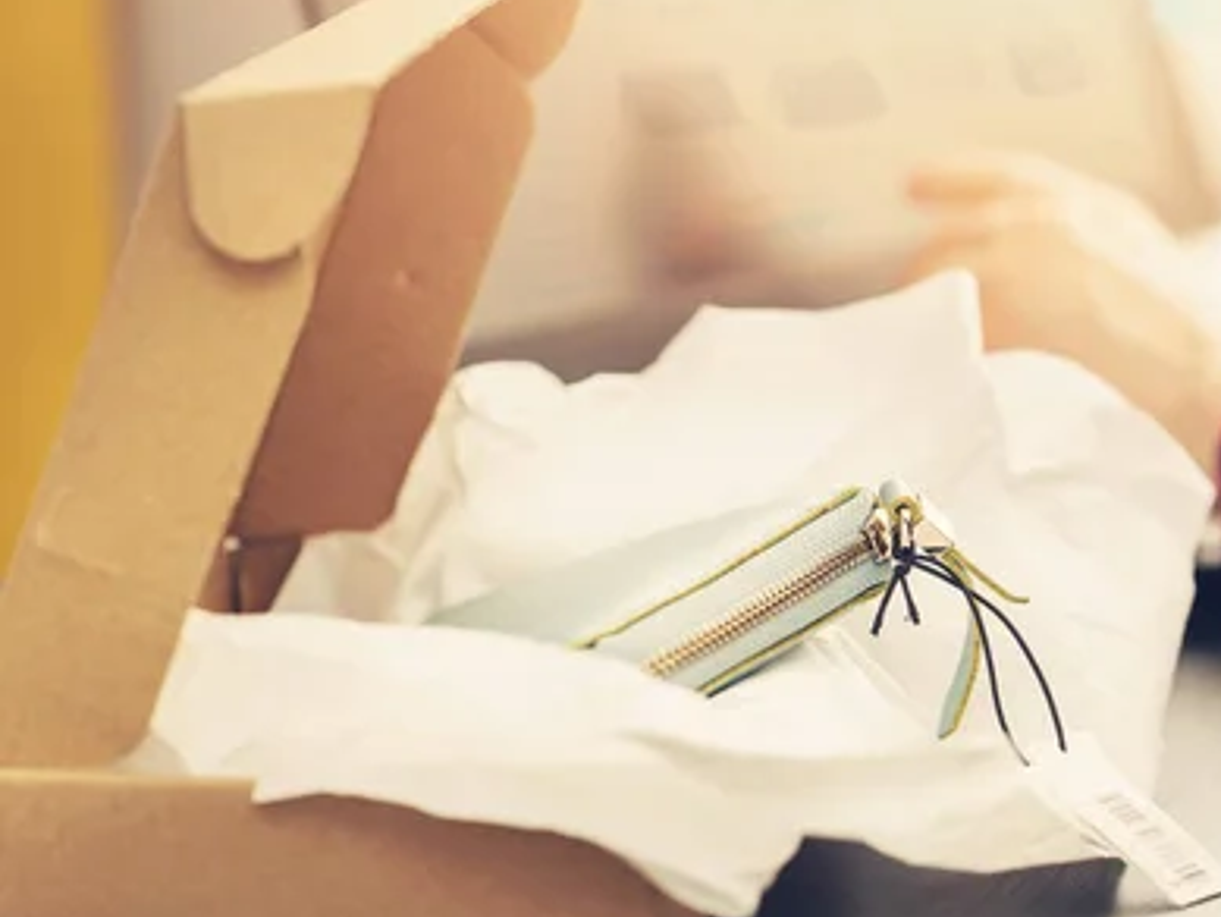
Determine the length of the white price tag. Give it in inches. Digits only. 2.4
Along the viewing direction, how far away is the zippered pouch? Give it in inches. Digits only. 30.6
